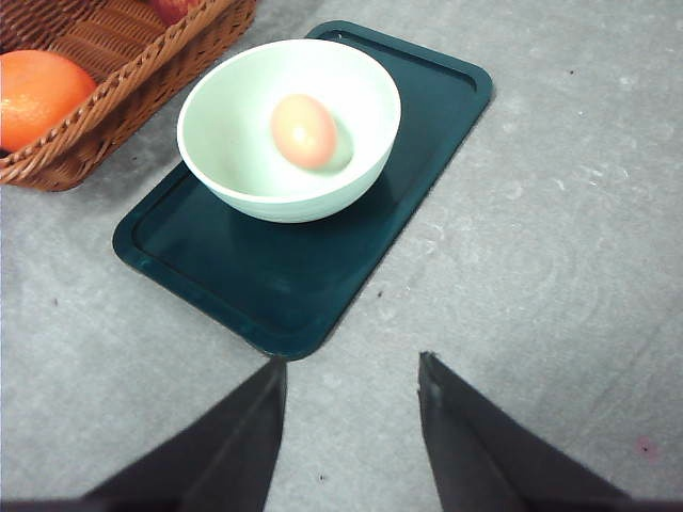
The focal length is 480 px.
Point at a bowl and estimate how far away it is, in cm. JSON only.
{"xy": [226, 144], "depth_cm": 31.7}
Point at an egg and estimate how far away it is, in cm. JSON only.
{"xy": [302, 125], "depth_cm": 31.1}
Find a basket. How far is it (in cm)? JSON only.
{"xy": [141, 61], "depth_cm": 32.4}
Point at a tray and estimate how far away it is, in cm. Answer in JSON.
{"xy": [279, 283], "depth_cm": 30.1}
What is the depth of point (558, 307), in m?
0.28
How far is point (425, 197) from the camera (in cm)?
32.9
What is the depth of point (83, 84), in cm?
33.1
